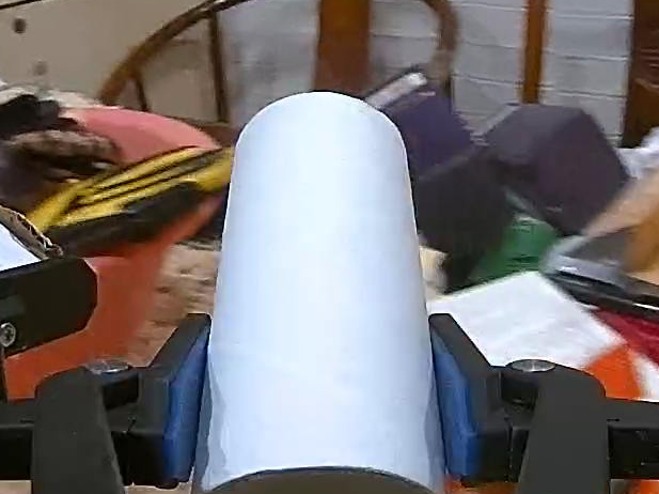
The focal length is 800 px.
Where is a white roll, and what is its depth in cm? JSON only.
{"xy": [319, 434], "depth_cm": 9.6}
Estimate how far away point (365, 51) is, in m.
1.557
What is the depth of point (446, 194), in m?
0.440
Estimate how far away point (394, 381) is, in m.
0.107
